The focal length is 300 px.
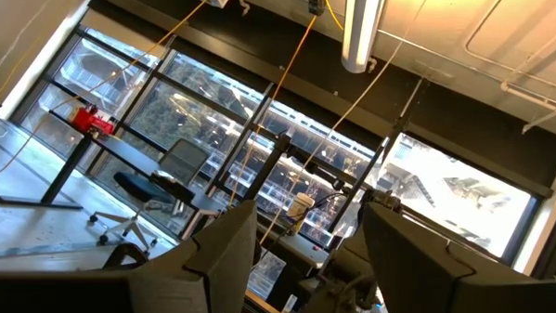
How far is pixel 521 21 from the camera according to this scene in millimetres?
2205

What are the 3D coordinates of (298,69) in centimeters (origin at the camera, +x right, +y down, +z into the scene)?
(23.9, -101.4, 351.2)

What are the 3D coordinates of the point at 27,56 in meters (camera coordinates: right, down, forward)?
(-3.240, -1.295, 3.906)

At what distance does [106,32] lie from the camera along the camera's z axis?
161.79 inches

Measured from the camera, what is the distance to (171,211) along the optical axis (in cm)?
284.3

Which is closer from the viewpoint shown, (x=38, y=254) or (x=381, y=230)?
(x=381, y=230)

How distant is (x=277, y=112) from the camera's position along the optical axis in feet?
11.898

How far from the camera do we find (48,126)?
3.931 m

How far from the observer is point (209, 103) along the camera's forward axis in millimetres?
3795

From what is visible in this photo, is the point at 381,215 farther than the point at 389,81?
No

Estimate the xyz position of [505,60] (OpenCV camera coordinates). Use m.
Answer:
(1.960, -0.823, 2.554)

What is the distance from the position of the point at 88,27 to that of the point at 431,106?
4.550 meters

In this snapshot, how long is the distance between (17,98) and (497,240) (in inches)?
235.97

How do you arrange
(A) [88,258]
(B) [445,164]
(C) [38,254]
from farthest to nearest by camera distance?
(B) [445,164]
(A) [88,258]
(C) [38,254]

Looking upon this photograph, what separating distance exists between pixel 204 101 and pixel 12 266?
254.4 centimetres

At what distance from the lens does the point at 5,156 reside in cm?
299.2

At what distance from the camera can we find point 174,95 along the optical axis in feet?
12.736

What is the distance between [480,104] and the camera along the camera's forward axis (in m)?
3.140

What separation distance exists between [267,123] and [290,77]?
59.2 cm

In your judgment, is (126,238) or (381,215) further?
(126,238)

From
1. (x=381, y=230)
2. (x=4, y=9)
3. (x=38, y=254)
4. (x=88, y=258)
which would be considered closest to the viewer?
(x=381, y=230)

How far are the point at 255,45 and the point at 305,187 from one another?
70.81 inches

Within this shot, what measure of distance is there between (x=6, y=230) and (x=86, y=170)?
6.154 ft
